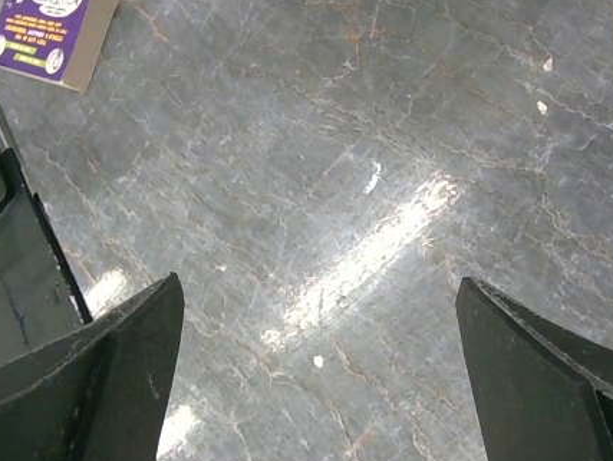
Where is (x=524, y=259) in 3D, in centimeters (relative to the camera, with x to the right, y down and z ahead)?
(12.1, 1.6, 30.8)

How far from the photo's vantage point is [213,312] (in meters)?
0.40

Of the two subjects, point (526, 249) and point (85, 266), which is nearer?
point (526, 249)

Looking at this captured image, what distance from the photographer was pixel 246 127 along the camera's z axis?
1.347 feet

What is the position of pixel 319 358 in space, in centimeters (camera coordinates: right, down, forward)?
(0.8, 8.1, 35.8)

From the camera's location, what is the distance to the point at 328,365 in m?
0.35

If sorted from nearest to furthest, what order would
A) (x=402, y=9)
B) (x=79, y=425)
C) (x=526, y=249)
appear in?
(x=79, y=425), (x=526, y=249), (x=402, y=9)

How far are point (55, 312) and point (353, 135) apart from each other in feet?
0.96

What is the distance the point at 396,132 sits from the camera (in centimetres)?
35.4

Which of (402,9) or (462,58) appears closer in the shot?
(462,58)

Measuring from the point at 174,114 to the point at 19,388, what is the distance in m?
0.39

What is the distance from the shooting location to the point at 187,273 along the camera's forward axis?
0.42 metres

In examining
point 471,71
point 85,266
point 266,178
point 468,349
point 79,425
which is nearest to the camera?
point 79,425

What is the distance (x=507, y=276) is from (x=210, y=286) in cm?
20.5

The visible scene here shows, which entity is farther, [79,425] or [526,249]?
[526,249]

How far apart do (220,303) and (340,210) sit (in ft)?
0.36

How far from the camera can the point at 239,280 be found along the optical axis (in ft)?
1.30

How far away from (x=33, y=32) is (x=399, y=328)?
422 millimetres

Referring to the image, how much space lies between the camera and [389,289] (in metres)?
0.34

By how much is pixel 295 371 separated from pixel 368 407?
0.05 metres

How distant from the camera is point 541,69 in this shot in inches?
12.47

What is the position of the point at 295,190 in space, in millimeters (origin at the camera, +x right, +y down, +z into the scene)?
(-8, -28, 384)

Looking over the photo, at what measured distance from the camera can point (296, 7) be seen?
1.327ft
